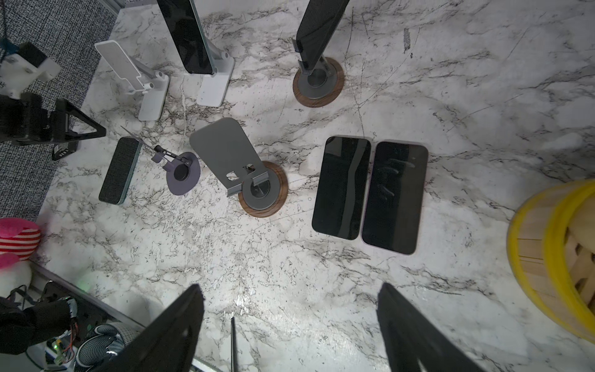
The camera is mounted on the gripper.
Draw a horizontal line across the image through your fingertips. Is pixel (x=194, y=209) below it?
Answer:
No.
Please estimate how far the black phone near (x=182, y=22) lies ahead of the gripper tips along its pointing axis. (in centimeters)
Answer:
About 36.2 centimeters.
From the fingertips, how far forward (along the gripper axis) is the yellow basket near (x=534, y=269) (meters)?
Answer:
Roughly 0.100 meters.
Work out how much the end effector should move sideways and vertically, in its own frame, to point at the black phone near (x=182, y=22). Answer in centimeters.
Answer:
The gripper should go 18.4 centimeters left and 15.4 centimeters up.
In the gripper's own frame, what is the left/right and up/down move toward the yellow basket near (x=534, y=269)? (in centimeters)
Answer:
It's 26.1 centimeters right and 9.1 centimeters down.
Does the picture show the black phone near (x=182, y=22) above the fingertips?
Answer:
Yes.
